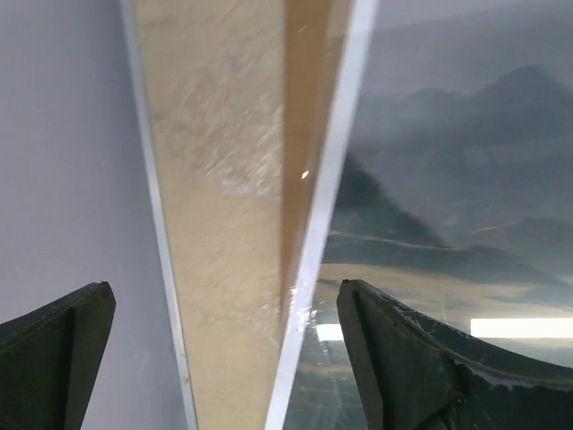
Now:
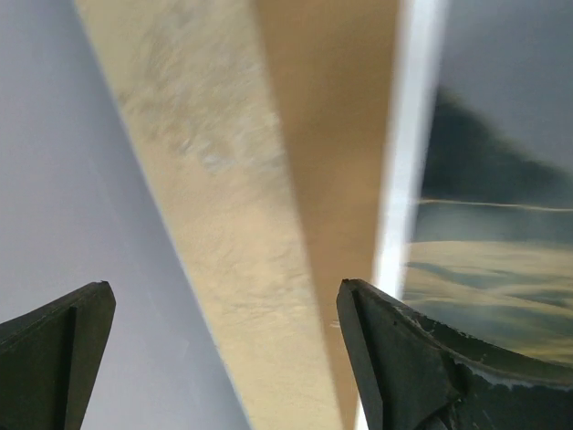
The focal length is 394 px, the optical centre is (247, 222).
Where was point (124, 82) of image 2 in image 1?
[162, 103]
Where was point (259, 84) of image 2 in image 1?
[289, 131]
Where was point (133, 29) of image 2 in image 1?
[186, 63]
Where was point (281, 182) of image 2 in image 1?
[288, 212]
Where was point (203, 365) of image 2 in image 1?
[160, 377]
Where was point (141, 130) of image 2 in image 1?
[167, 146]
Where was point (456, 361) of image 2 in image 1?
on the gripper
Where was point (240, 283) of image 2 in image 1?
[226, 296]
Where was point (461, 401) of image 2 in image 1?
on the gripper
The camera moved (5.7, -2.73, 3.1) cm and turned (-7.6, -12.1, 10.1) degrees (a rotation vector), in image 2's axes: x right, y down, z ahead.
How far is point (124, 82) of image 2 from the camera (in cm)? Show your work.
Match in image 1: (162, 103)
Lens distortion: small
Without the rotation = (162, 103) rotated by (7.6, 12.1, -10.1) degrees = (220, 58)
Shift in x = 220 − 124 = 96 px
Pixels from centre = 220 − 247 = -27 px
Depth = (focal length × move right − pixels from centre × move ahead) ÷ shift = (394 × 5.7 − (-27) × 3.1) ÷ 96 = (2245.8 − (-83.7)) ÷ 96 = 2329.5 ÷ 96 = 24.3 cm
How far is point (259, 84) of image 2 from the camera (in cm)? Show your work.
Match in image 1: (289, 131)
Lens distortion: small
Without the rotation = (289, 131) rotated by (7.6, 12.1, -10.1) degrees = (356, 54)
Shift in x = 356 − 259 = 97 px
Pixels from centre = 356 − 247 = 109 px
Depth = (focal length × move right − pixels from centre × move ahead) ÷ shift = (394 × 5.7 − 109 × 3.1) ÷ 97 = (2245.8 − 337.9) ÷ 97 = 1907.9 ÷ 97 = 19.7 cm
